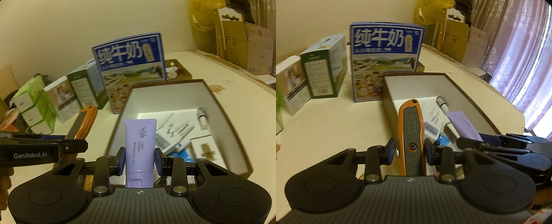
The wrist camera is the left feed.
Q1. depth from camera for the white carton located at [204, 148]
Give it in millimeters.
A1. ~280 mm

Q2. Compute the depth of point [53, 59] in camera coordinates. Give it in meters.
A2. ~1.042 m

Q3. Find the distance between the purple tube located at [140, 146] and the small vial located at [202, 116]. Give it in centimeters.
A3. ~33.1 cm

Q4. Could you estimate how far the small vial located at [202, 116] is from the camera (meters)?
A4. ~0.394 m

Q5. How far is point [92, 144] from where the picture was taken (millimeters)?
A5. ~431 mm

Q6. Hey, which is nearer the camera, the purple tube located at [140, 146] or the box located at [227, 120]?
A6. the purple tube

